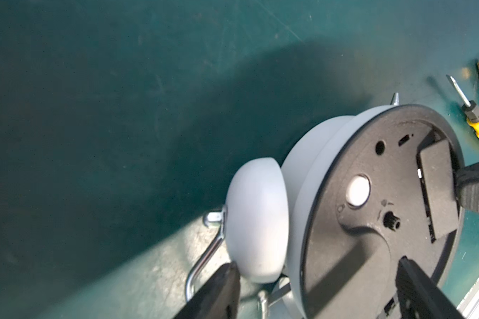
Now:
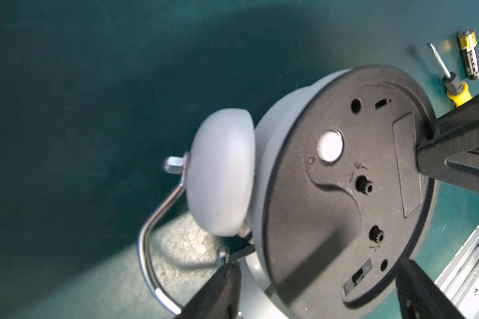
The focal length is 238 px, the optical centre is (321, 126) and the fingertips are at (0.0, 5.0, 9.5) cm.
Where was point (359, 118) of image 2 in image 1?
[383, 158]
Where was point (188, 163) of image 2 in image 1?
[225, 217]
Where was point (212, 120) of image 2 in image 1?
[245, 174]
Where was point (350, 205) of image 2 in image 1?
[379, 242]
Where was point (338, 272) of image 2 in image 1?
[369, 305]
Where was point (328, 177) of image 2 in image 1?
[357, 220]
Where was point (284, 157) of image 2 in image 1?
[317, 212]
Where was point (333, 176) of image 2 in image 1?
[362, 218]
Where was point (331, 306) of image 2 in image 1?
out of view
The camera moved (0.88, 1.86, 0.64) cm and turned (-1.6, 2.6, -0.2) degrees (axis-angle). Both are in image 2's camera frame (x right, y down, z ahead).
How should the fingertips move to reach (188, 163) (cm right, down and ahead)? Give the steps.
Same point in image 1: (225, 217)
Lens distortion: small, but non-square pixels can throw off triangulation
Estimated depth ~ 9.4 cm
Right of the camera = (x - centre x) * depth / focal length = (188 - 321) * 9.4 / 238 = -5.3 cm
Down from the camera = (y - centre y) * depth / focal length = (163 - 126) * 9.4 / 238 = 1.5 cm
From the fingertips = (right, down, depth) - fingertips = (-5.3, 1.5, 9.4) - (0.0, 5.0, 9.5) = (-5.3, -3.5, -0.1) cm
Between the fingers? no
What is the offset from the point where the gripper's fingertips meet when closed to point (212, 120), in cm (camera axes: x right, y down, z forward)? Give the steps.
Same point in image 1: (245, 174)
Lens distortion: small, but non-square pixels can throw off triangulation
Estimated depth ~ 8.9 cm
Right of the camera = (x - centre x) * depth / focal length = (212 - 321) * 8.9 / 238 = -4.1 cm
Down from the camera = (y - centre y) * depth / focal length = (120 - 126) * 8.9 / 238 = -0.2 cm
From the fingertips = (right, down, depth) - fingertips = (-4.1, -0.2, 8.9) - (0.0, 5.0, 9.5) = (-4.1, -5.2, -0.6) cm
Between the fingers? no
